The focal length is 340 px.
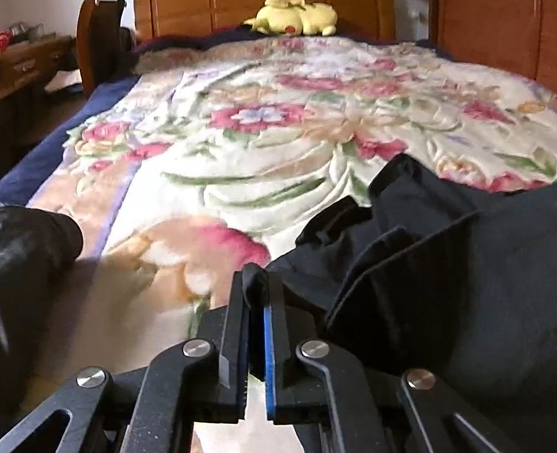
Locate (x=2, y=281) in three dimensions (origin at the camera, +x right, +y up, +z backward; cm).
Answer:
(-18.5, -4.2, -17.5)

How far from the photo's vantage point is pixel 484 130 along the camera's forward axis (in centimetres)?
56.5

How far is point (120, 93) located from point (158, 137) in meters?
0.44

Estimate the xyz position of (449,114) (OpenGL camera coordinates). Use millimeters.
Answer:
(364, 227, -631)

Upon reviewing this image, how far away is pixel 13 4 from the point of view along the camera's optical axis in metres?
1.20

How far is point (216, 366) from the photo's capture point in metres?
0.08

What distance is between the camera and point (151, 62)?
1187mm

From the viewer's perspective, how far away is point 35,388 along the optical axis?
0.18m

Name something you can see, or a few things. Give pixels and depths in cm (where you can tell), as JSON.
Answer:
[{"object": "yellow plush toy", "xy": [294, 17], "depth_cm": 135.0}, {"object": "large black garment", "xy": [514, 263]}, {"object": "floral bedspread", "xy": [266, 125], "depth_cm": 57.6}]

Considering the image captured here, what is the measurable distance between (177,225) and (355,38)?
1479mm

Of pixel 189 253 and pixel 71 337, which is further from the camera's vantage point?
pixel 189 253

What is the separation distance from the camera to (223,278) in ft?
0.93

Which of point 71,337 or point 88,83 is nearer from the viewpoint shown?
point 71,337

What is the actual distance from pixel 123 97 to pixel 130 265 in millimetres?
722

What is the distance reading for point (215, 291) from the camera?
269 millimetres

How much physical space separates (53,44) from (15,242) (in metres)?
1.63

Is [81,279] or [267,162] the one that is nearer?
[81,279]

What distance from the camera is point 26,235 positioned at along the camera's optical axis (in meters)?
0.21
